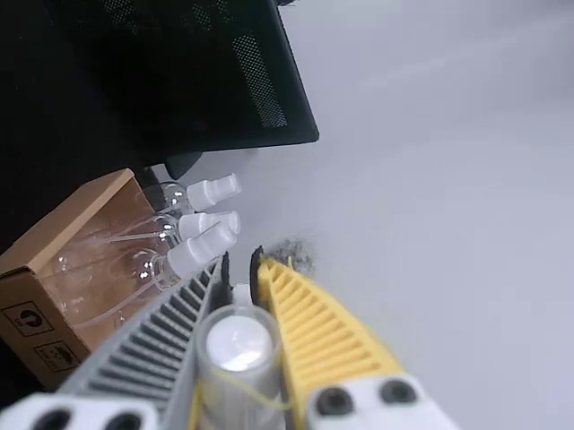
the depth at pixel (x=158, y=343)?
[A] 17.3 cm
[B] 32.7 cm
[C] 9.1 cm
Answer:
C
What's the distance between pixel (x=130, y=409) and pixel (x=497, y=241)?
[A] 100.2 cm
[B] 170.1 cm
[C] 59.0 cm
[D] 288.7 cm
Answer:
A
How distant is pixel (x=158, y=343) from pixel (x=355, y=356)?
[A] 2.2 cm
[B] 1.1 cm
[C] 4.4 cm
Answer:
C
What's the as-the-crow-flies distance from pixel (x=480, y=181) to pixel (x=556, y=360)?
[A] 84.8 cm
[B] 21.2 cm
[C] 169.6 cm
[D] 42.4 cm
Answer:
D
What's nearer the camera in this picture, pixel (x=480, y=181) or pixel (x=130, y=409)?
[A] pixel (x=130, y=409)
[B] pixel (x=480, y=181)
Answer:
A
For this image, determine the depth of pixel (x=355, y=356).
[A] 1.1 cm
[B] 2.3 cm
[C] 4.5 cm
[D] 8.9 cm
Answer:
D
